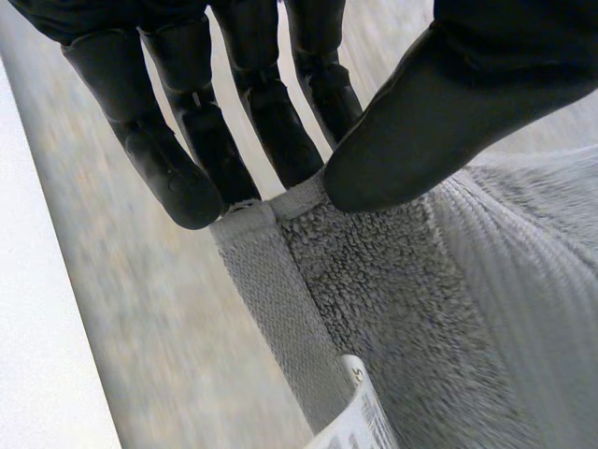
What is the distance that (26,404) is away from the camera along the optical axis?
16.46 inches

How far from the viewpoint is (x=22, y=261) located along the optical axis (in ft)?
1.605

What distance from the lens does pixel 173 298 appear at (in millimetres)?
583

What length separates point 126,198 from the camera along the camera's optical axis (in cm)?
59.3

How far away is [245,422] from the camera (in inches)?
22.39

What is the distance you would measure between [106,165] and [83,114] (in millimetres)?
92

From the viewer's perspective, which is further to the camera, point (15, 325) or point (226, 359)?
point (226, 359)

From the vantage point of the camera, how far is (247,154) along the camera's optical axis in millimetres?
604

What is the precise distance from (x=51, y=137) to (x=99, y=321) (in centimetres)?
30.6

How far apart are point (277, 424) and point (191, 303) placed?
9.13 inches

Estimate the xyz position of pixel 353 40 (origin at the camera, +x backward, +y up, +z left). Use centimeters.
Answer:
(-63.4, 32.5, -9.3)

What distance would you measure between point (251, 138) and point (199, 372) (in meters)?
0.383

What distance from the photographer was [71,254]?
22.91 inches

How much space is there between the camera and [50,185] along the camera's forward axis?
585 millimetres

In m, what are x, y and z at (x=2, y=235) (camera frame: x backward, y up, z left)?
(-0.469, -0.010, 0.384)

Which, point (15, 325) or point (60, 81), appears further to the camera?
point (60, 81)

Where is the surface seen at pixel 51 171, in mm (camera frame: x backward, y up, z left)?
(-587, 90, 400)

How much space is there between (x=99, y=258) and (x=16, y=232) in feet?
0.391

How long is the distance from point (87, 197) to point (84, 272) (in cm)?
12.1

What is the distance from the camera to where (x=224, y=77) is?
0.608 meters
